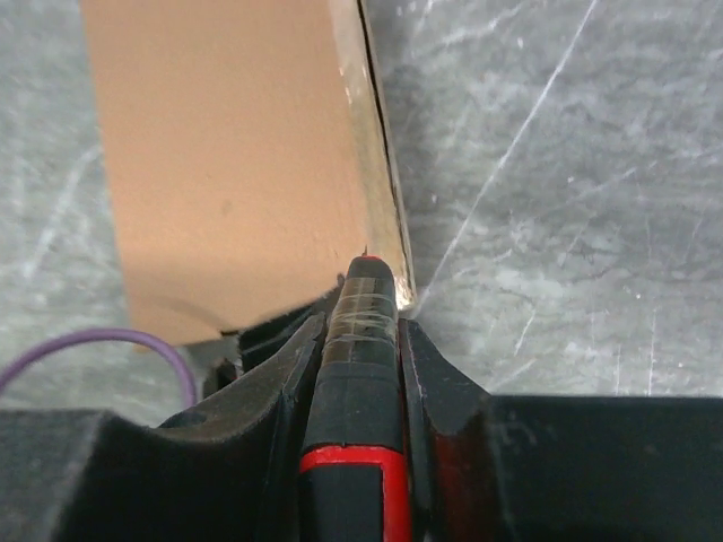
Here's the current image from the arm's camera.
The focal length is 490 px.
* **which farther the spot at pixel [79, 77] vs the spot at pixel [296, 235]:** spot at pixel [79, 77]
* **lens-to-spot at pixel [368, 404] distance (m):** 0.090
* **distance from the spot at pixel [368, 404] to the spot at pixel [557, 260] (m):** 0.294
